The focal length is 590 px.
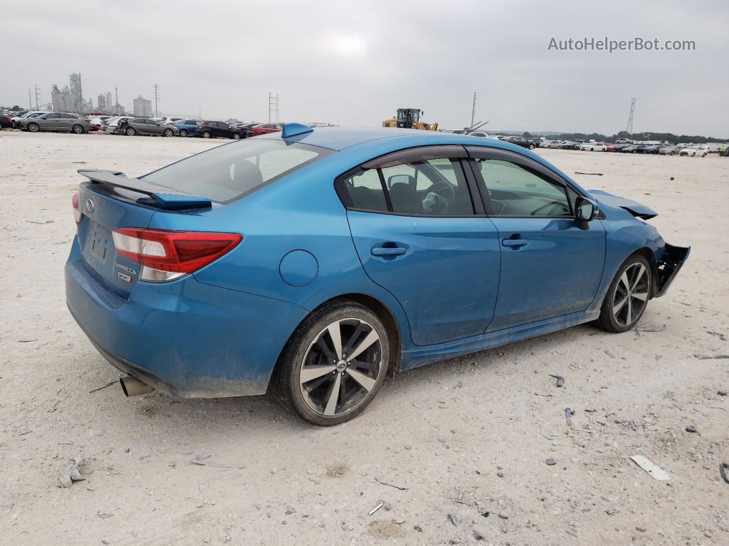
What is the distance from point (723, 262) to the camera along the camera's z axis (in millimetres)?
7636

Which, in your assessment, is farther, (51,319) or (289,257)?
(51,319)

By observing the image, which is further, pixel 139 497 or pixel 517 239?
pixel 517 239

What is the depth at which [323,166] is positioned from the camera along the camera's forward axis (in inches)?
125

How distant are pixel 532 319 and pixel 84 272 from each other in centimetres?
289

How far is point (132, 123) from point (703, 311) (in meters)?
41.3

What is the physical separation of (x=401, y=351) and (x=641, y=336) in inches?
103

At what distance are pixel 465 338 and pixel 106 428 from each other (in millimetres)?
2163

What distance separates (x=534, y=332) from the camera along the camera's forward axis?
4.17m

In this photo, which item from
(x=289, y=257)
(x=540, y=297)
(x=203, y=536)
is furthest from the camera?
(x=540, y=297)

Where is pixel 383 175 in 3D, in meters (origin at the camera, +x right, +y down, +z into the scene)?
(0.11, -0.56, 3.35)

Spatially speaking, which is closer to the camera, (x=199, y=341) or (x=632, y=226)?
(x=199, y=341)

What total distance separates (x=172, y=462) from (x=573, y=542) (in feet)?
6.21

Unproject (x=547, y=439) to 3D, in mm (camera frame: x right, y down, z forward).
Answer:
(1026, 932, 3293)

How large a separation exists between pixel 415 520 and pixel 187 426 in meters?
1.40

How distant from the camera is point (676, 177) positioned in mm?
23608

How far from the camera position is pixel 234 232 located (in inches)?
107

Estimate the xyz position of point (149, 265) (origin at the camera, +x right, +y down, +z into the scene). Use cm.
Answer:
(-97, -3, 266)

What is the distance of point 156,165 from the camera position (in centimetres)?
1755

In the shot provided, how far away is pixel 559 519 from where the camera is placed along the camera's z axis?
8.60 ft

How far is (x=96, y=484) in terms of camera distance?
2710 mm

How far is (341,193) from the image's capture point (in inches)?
124

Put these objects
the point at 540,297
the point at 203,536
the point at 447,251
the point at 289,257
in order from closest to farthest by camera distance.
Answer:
1. the point at 203,536
2. the point at 289,257
3. the point at 447,251
4. the point at 540,297
